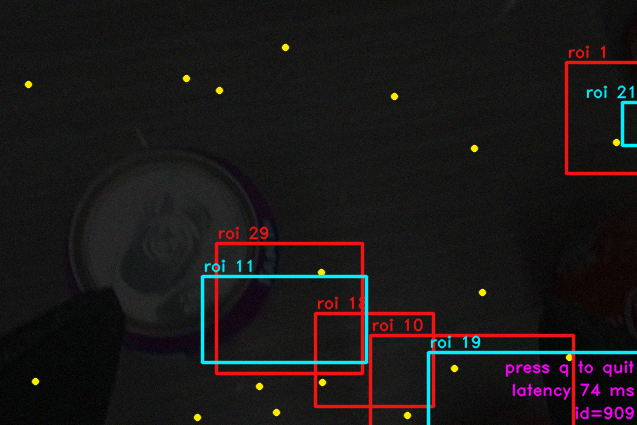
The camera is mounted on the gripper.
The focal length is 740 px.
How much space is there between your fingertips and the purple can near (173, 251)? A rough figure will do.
0.08 m.
